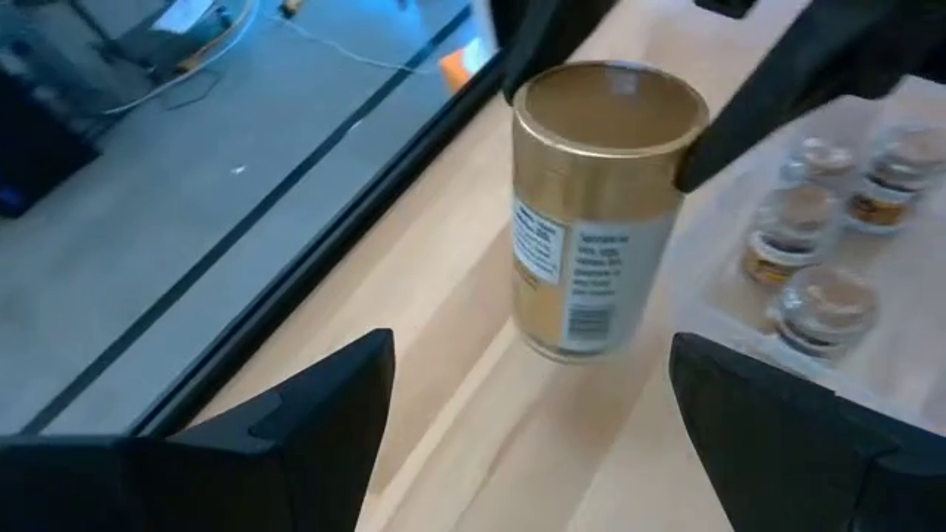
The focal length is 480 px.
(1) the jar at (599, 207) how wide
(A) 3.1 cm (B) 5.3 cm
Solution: B
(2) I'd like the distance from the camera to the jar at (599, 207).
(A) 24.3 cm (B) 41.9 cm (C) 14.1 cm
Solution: C
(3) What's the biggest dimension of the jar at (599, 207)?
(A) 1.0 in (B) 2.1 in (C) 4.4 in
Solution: C
